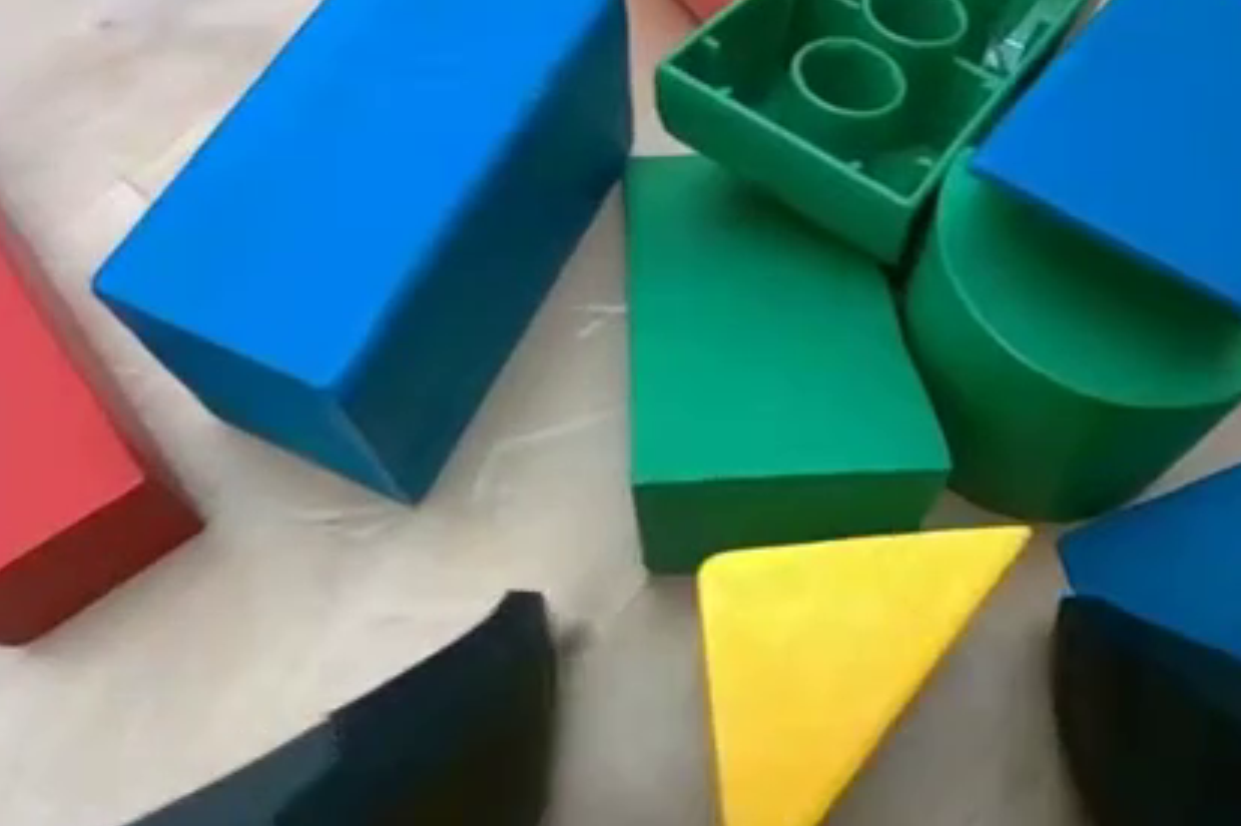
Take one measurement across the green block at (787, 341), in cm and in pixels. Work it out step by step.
Real span ≈ 2.9 cm
Opposite edges: (628, 371), (897, 321)
Span in pixels = sqrt((897 - 628)^2 + (371 - 321)^2) = 274 px
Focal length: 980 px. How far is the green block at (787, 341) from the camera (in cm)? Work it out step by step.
Depth = focal length * real span / span in pixels = 980 * 2.9 / 274 = 10.4 cm
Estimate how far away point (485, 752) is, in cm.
8.0
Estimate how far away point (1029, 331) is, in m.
0.09
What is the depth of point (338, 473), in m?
0.11
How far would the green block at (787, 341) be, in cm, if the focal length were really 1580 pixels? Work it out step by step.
Depth = focal length * real span / span in pixels = 1580 * 2.9 / 274 = 16.7 cm
